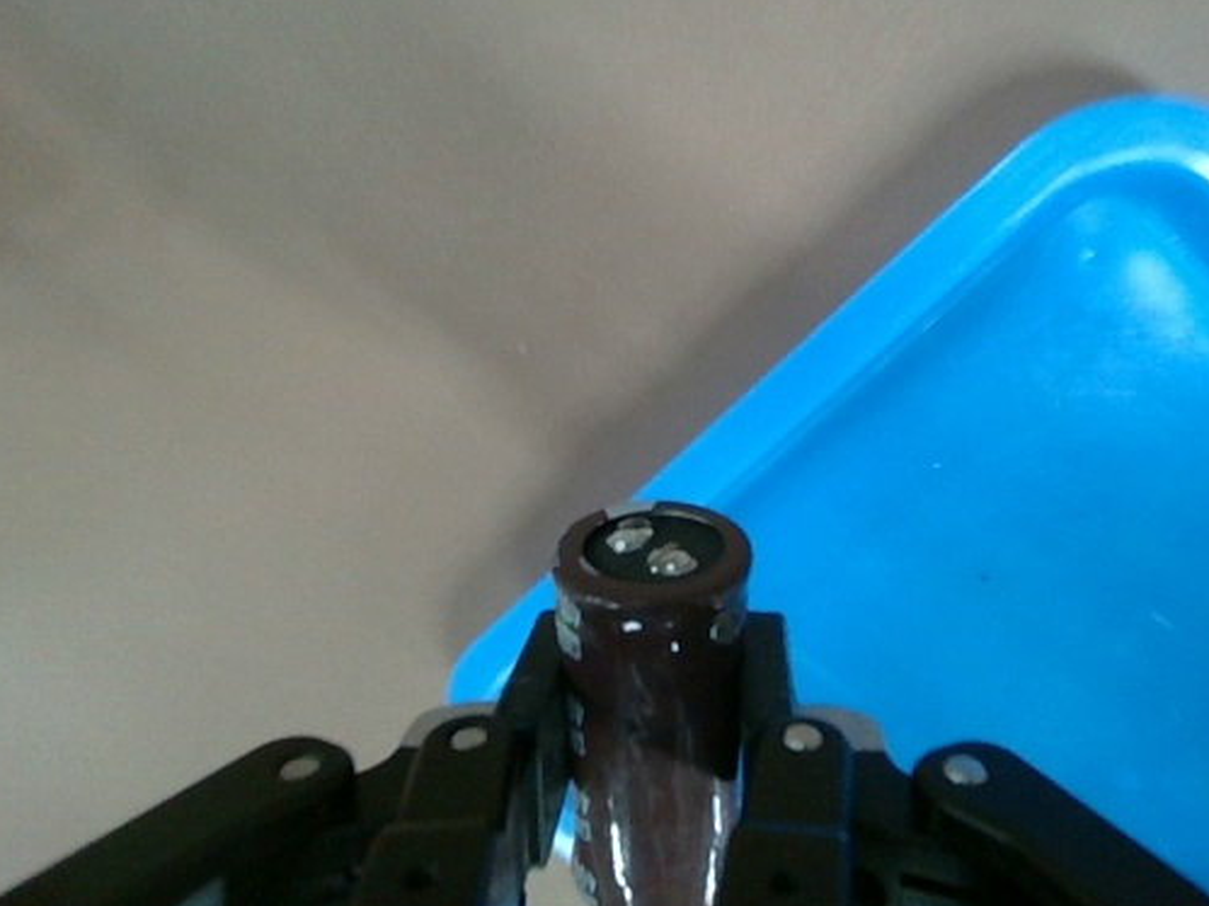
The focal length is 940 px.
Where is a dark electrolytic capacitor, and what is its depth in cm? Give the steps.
Location: (648, 575)
Opposite edges: (570, 708), (737, 708)
Size in the image = 737 − 570 = 167 px
Actual size ≈ 2.3 cm
Depth = focal length × actual size ÷ size in the image = 940 × 2.3 ÷ 167 = 12.9 cm
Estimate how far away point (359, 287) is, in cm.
26.5
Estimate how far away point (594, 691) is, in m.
0.127
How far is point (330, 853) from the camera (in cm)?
10.6
